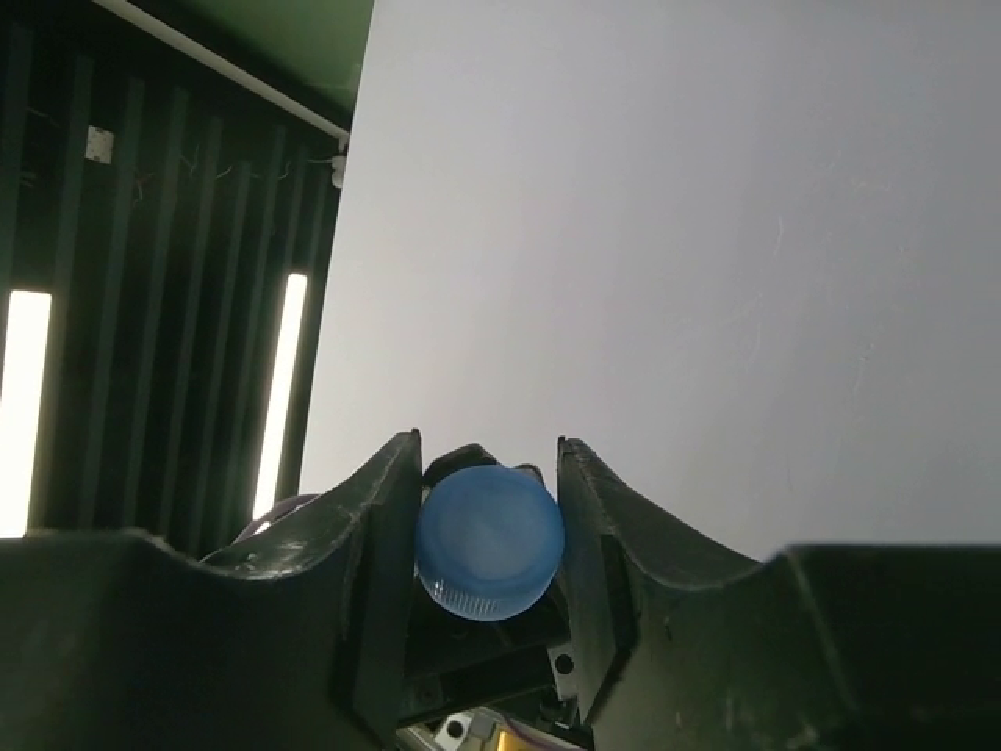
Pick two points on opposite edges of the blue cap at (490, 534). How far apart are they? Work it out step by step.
Physical size ≈ 3.3 cm
Edge pixels: (490, 463), (490, 621)
Size in pixels = 621 − 463 = 158 px
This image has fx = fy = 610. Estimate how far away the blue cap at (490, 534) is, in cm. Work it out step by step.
Distance = focal length × physical size / size in pixels = 610 × 3.3 / 158 = 12.7 cm
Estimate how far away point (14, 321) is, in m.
1.469
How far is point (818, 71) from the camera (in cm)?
72.0
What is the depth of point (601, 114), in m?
0.809
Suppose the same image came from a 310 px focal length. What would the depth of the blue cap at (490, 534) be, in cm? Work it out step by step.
Distance = focal length × physical size / size in pixels = 310 × 3.3 / 158 = 6.5 cm
